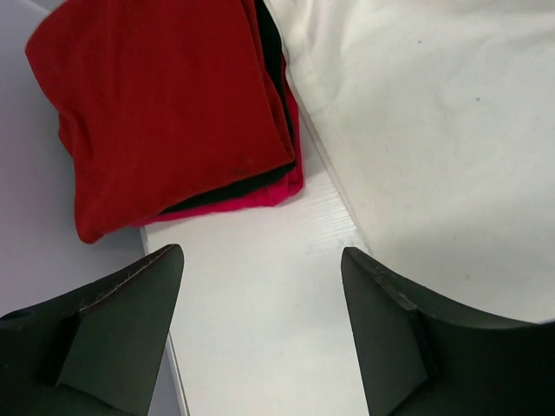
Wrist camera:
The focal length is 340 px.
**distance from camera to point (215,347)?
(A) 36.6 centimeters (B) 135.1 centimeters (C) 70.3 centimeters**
A

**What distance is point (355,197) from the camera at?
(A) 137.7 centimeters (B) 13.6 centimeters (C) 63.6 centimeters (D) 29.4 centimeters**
D

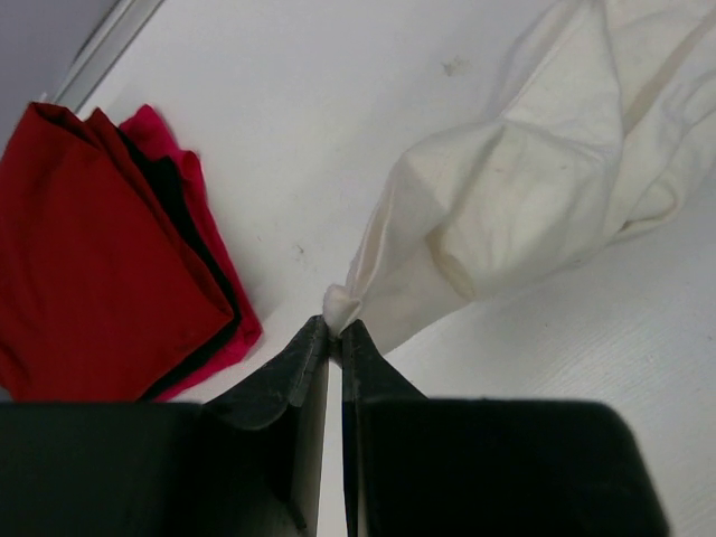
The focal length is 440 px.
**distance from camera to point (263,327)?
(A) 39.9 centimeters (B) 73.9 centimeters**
A

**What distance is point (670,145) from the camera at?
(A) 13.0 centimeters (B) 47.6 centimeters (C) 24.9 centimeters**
C

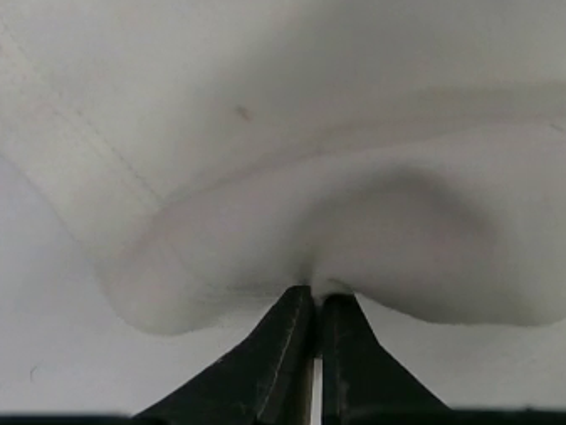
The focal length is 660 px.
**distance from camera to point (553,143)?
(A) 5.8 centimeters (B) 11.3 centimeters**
B

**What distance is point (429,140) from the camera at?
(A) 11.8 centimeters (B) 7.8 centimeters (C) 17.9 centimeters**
A

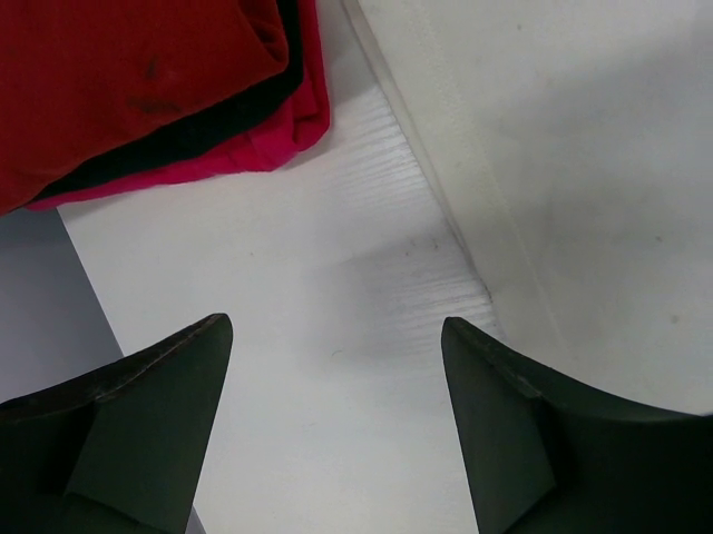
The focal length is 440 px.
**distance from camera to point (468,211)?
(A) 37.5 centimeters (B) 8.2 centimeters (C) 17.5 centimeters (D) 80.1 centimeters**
C

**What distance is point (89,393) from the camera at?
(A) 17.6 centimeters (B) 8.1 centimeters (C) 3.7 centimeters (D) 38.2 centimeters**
B

